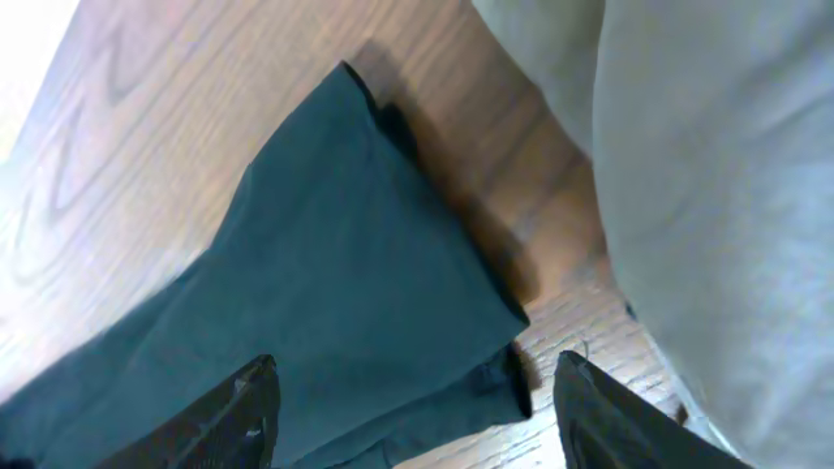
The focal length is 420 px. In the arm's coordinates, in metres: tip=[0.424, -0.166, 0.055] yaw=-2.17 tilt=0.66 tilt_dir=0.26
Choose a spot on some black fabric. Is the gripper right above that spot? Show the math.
Black fabric: pixel (340, 282)
Where the gripper would land: (502, 330)
Gap right in the picture ≈ -0.073 m
Gap up in the picture ≈ 0.012 m
Picture right, in the arm's axes = (cos(yaw), sin(yaw)) = (cos(-2.17), sin(-2.17)) = (-0.564, -0.826)
Picture up, in the arm's axes = (-sin(yaw), cos(yaw)) = (0.826, -0.564)
Move = gap right * picture right + gap up * picture up = -0.073 * (-0.564, -0.826) + 0.012 * (0.826, -0.564) = (0.051, 0.054) m
Goal = tip + move = (0.424, -0.166) + (0.051, 0.054) = (0.475, -0.112) m
Length of the move = sqrt(0.051^2 + 0.054^2) = 0.074 m
Lined up (within 0.02 m)? 0.074 >= 0.02, so no
